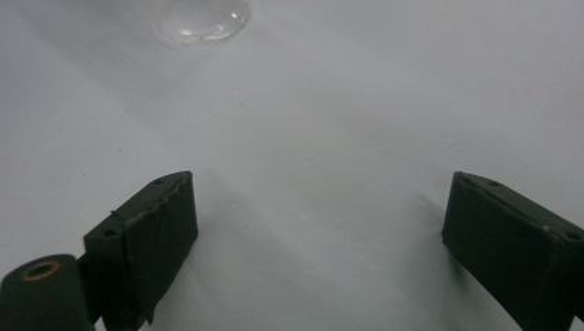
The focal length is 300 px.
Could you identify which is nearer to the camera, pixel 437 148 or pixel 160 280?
pixel 160 280

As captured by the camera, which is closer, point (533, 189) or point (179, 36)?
point (533, 189)

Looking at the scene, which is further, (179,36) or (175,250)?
(179,36)

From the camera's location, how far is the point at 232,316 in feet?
0.286

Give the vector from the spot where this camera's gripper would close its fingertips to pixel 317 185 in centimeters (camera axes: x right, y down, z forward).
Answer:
(0.0, -0.1, -0.6)

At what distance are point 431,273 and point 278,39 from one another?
11.7cm

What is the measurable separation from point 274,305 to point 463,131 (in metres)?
0.096

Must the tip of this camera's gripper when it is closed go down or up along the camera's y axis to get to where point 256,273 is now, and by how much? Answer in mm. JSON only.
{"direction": "down", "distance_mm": 25}

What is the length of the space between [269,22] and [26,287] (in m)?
0.139

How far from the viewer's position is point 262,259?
0.311 ft

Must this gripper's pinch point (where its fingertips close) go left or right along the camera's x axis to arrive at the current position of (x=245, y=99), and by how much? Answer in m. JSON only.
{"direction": "left", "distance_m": 0.028}

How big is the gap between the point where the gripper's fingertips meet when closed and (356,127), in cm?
2.9

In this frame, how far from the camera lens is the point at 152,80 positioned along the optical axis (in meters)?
0.130

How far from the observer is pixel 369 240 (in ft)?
0.320

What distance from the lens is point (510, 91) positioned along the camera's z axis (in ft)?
0.416

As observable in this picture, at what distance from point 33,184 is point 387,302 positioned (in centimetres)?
12.8

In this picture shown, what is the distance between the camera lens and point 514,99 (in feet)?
0.409

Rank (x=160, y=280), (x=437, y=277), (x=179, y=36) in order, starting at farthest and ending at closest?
(x=179, y=36), (x=437, y=277), (x=160, y=280)

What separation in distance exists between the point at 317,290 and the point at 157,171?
0.070 m

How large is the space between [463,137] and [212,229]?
0.100 m

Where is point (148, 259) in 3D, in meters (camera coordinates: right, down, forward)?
(-0.029, 0.019, 0.061)

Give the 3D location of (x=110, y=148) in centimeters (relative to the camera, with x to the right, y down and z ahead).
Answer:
(-6.9, -0.7, 11.4)

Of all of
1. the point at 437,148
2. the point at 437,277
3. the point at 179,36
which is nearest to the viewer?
the point at 437,277

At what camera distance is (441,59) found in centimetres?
13.5

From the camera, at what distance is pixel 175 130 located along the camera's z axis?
11.8 centimetres

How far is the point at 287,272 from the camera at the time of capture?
9.3 centimetres

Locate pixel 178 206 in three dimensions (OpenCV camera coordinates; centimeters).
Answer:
(-2.7, 1.0, 7.3)
